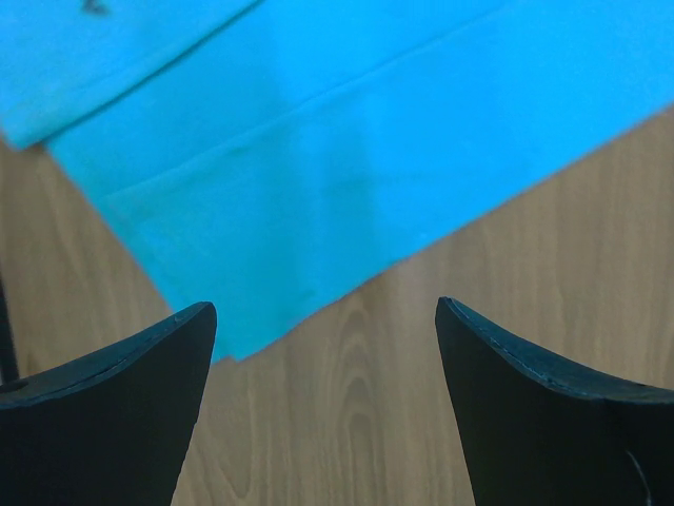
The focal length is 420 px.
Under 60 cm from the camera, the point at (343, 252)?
Yes.
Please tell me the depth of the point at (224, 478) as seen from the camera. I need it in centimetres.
The camera is 25.6 cm from the point at (224, 478).
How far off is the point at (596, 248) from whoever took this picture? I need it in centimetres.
25.2 cm from the camera.
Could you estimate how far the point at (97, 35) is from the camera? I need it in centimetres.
It's roughly 20.4 cm from the lens.
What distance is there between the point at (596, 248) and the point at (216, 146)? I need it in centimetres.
approx 23.0 cm
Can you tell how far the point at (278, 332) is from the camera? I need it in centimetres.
It's 24.1 cm away.
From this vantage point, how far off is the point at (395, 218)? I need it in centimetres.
Roughly 23.5 cm.
